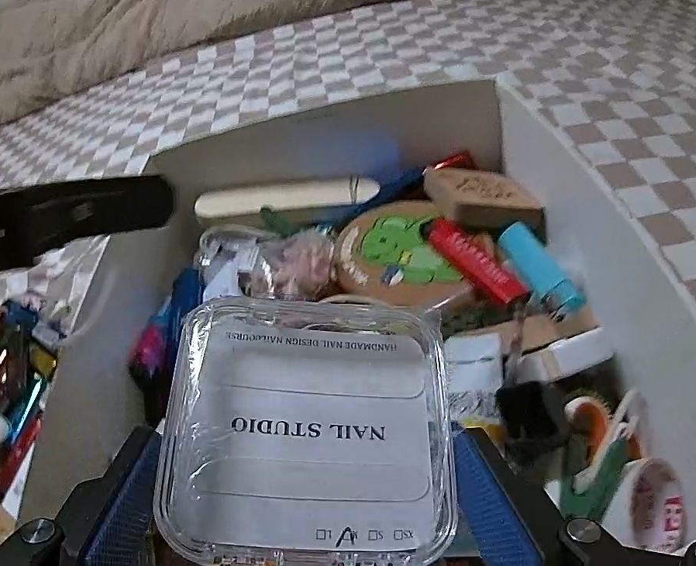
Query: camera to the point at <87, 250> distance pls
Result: 45.3 centimetres
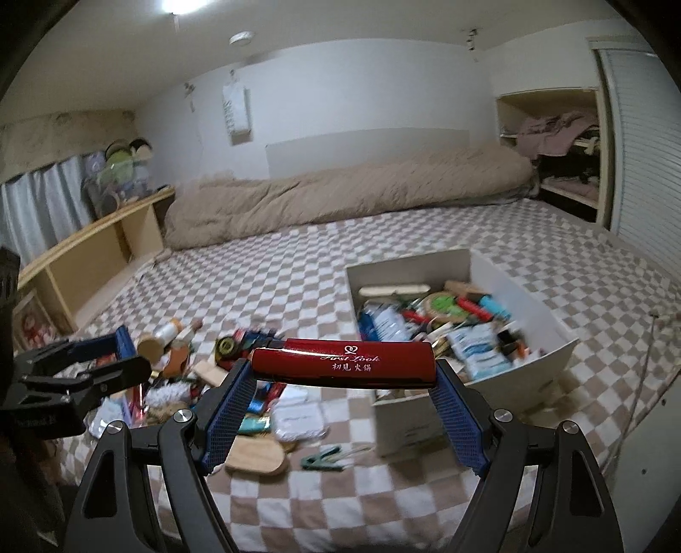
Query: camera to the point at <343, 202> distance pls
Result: 109.3 centimetres
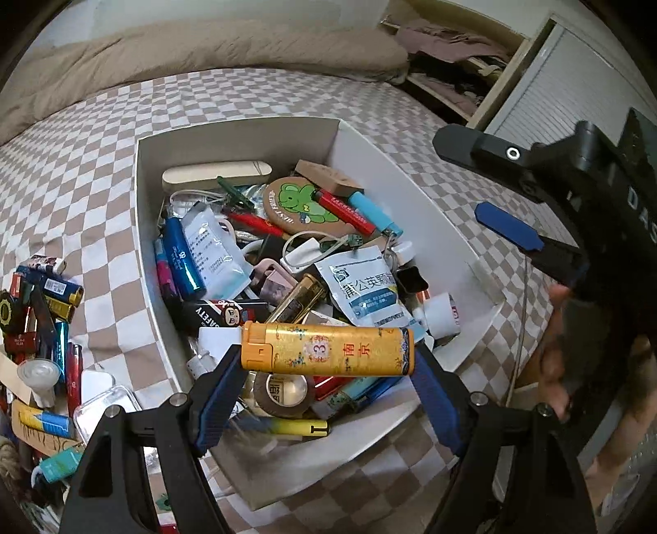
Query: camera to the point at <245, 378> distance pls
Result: 10.2 centimetres
